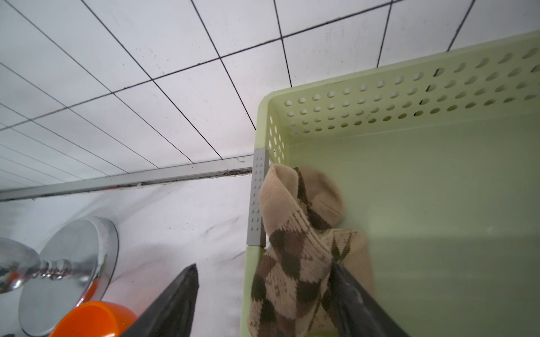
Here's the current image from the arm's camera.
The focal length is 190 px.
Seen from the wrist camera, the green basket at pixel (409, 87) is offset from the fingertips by fourteen centimetres to the right.
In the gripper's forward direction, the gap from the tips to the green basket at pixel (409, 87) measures thirteen centimetres.
